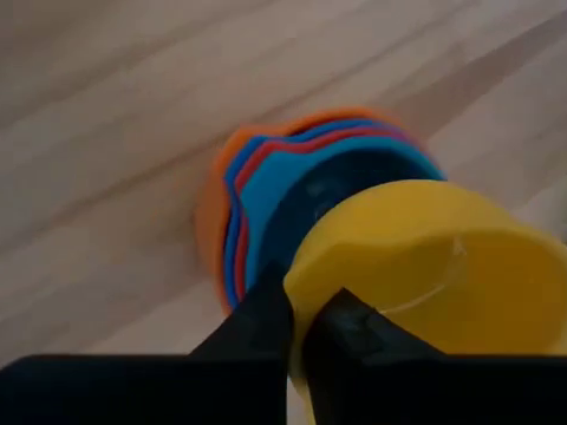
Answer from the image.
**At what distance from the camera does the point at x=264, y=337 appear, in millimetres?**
63 mm

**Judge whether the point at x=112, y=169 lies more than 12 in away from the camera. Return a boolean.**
false

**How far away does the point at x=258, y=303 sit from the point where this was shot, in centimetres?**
7.5 cm

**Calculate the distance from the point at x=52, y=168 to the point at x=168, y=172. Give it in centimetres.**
4.0 cm

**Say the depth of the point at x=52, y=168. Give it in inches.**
5.1 in

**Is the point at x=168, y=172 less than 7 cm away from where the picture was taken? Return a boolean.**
false

